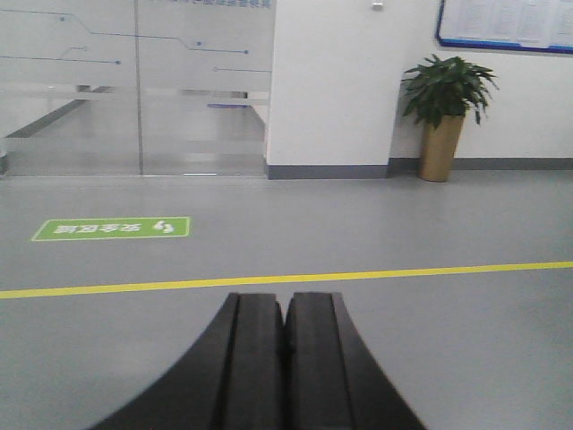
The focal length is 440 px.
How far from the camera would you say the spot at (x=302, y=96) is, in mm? 3116 mm
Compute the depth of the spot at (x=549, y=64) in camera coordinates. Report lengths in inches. 138.5 in
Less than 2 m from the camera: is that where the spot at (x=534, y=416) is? yes
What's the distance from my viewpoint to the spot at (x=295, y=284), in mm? 1901 mm
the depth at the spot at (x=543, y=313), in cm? 180.1 cm
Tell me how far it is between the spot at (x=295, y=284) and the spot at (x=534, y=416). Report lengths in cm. 94.4 cm
